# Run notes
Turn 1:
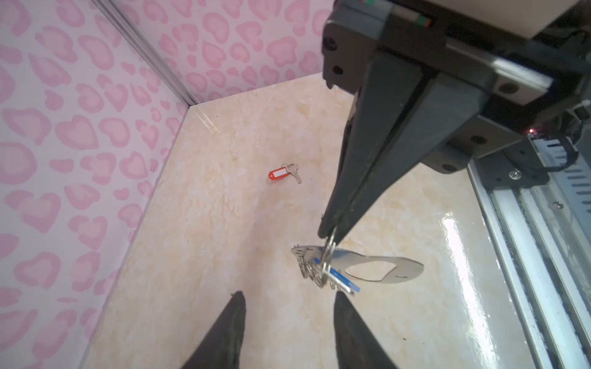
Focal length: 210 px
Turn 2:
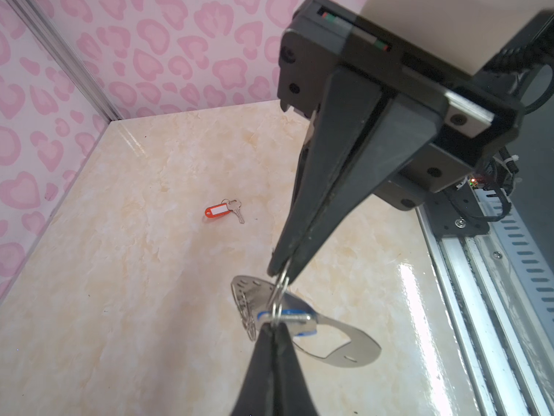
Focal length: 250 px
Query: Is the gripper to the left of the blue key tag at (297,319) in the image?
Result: yes
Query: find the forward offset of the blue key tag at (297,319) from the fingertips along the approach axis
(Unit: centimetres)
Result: roughly 0.7cm
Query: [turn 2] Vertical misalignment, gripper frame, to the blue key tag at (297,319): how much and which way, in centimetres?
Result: 0.1cm up
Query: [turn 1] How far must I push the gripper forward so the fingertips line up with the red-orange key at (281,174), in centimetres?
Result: roughly 34.4cm
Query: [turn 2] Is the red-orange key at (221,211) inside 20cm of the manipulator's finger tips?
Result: no
